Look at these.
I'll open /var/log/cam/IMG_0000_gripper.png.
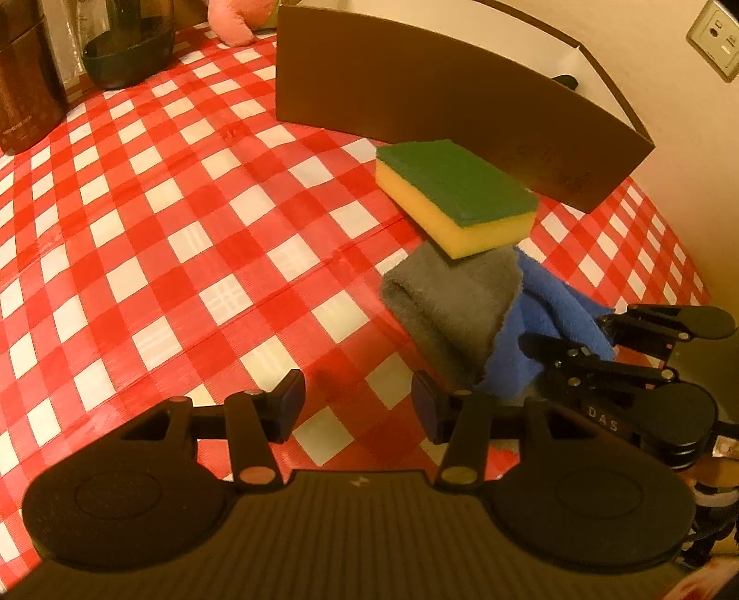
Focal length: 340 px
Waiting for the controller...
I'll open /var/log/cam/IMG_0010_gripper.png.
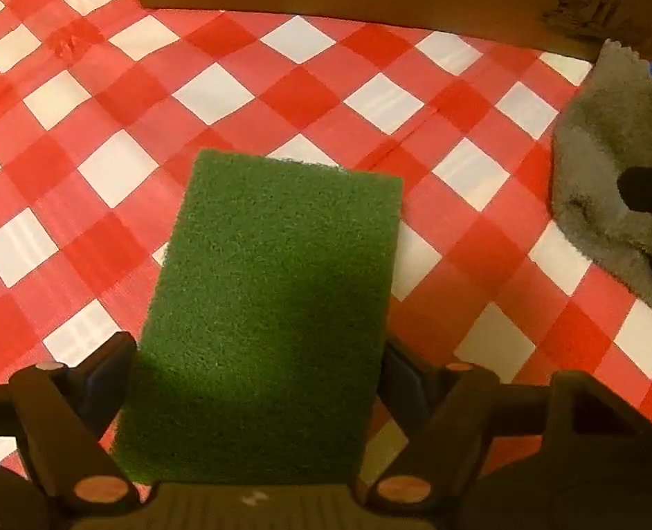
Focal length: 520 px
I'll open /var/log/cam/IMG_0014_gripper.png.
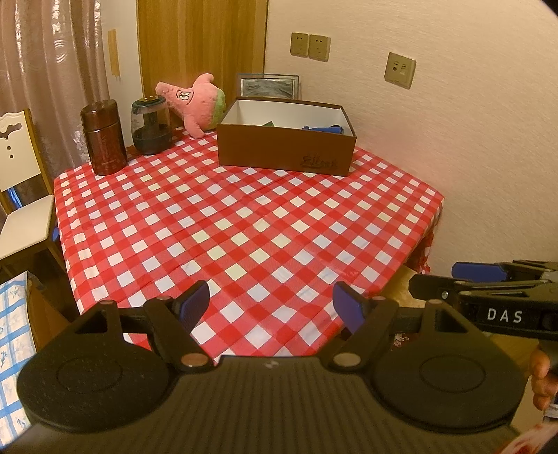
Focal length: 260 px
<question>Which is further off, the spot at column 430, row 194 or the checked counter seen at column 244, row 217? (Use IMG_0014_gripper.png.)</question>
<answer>the spot at column 430, row 194</answer>
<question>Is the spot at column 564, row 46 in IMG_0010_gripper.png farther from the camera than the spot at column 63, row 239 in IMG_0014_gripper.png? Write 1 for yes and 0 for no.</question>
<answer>0</answer>
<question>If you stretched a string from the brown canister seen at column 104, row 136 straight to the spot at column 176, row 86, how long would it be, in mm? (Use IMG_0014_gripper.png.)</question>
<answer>292 mm</answer>
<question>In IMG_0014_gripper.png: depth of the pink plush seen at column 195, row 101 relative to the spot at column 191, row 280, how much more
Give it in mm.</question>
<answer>312 mm</answer>
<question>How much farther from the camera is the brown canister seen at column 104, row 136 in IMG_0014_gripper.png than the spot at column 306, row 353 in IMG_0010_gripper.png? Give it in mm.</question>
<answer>414 mm</answer>
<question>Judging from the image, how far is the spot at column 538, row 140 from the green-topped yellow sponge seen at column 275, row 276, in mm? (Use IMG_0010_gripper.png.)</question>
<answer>154 mm</answer>
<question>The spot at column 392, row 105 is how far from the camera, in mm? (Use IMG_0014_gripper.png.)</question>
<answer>643 mm</answer>
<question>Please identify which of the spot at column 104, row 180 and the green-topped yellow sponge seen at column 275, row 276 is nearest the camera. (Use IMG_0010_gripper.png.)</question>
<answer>the green-topped yellow sponge seen at column 275, row 276</answer>
